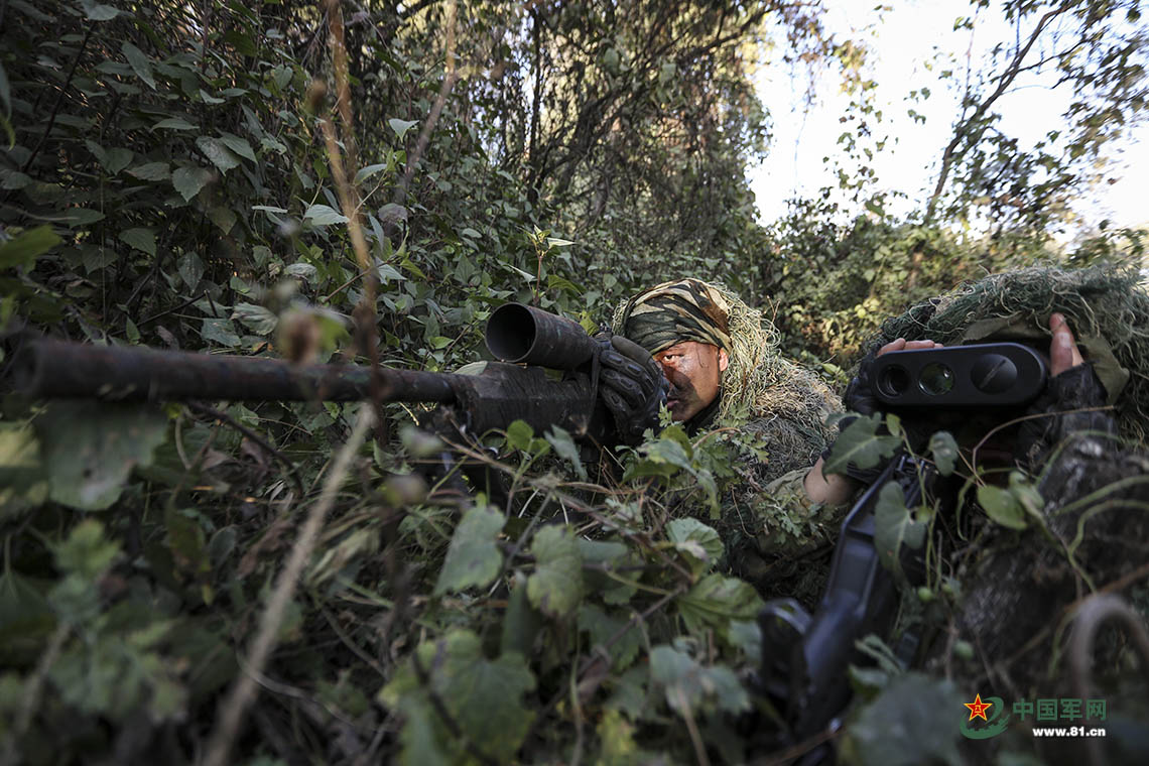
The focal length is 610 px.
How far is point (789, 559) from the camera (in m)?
0.853
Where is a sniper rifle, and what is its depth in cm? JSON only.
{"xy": [345, 381], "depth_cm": 52.2}
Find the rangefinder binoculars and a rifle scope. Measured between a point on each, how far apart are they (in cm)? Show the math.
Rangefinder binoculars: at (961, 376), depth ≈ 66.0 cm
Rifle scope: at (538, 338), depth ≈ 74.2 cm
Difference in the image plane ≈ 46.2 cm
Depth difference = 74.2 - 66.0 = 8.2 cm
Distance = sqrt(difference in the image plane^2 + depth difference^2) = sqrt(46.2^2 + 8.2^2) = 46.9 cm
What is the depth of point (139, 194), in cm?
83.0
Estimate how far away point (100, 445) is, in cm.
42.6
